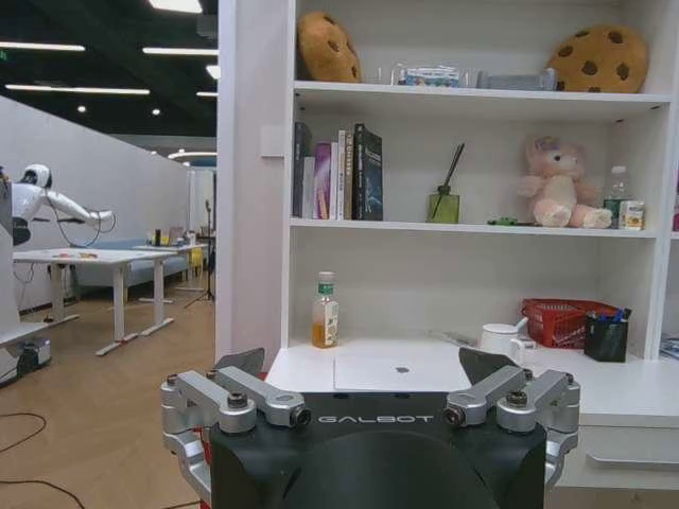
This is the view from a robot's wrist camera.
The vector from the laptop at [399, 372] to point [311, 58] has a length of 0.80 m.
The actual distance between point [133, 120] and point [394, 213] is close to 6.65 m.
The estimated depth of the laptop at [399, 372] from the camera is 0.93 m.
Point [394, 213] sits 1.31 m from the camera.
The estimated depth of point [537, 235] from the camera is 1.30 m.
Of point [177, 85] and point [350, 189], the one nearer the lens is point [350, 189].
The nearer to the camera, of point [133, 120] and point [421, 116], is point [421, 116].
The Euclidean distance from point [177, 85] to point [537, 235] measures 5.43 m.
